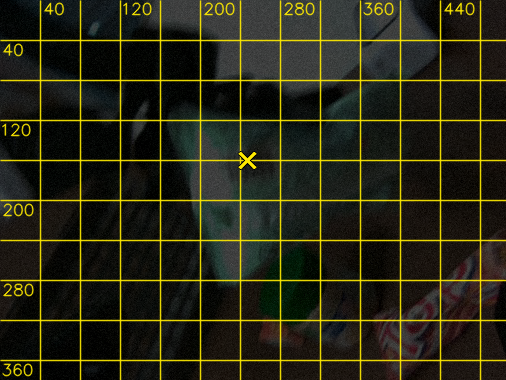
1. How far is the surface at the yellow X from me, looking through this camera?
About 0.153 m
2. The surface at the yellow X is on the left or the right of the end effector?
Left
